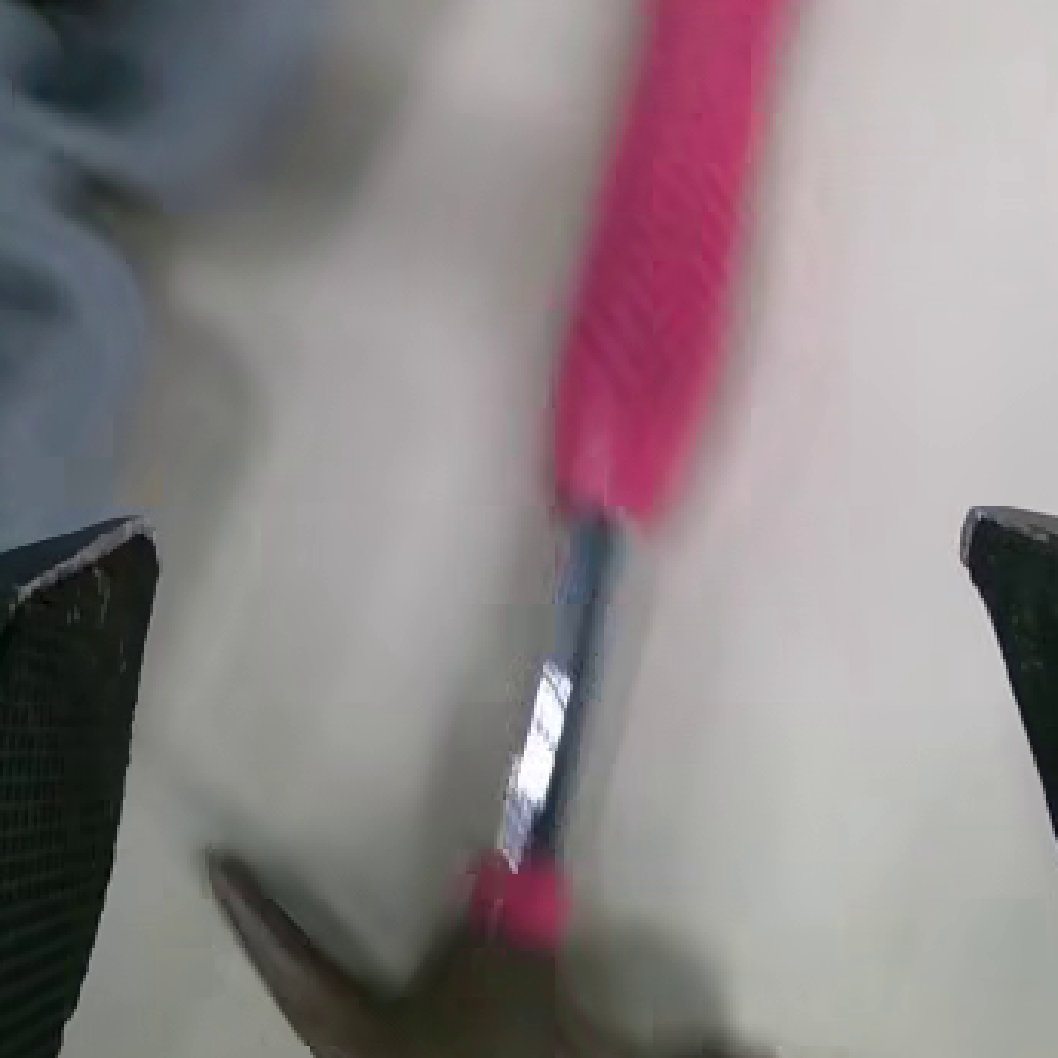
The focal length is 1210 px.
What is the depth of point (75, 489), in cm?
14.6
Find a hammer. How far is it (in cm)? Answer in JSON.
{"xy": [479, 1056], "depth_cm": 13.9}
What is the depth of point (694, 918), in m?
0.149
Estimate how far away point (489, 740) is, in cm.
15.3
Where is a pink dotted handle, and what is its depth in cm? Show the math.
Position in the image: (651, 317)
Edge pixels: (609, 177), (744, 207)
Span in the image = √((744 − 609)² + (207 − 177)²) = 138 px
Actual span ≈ 2.0 cm
Depth = focal length × actual span ÷ span in the image = 1210 × 2.0 ÷ 138 = 17.5 cm
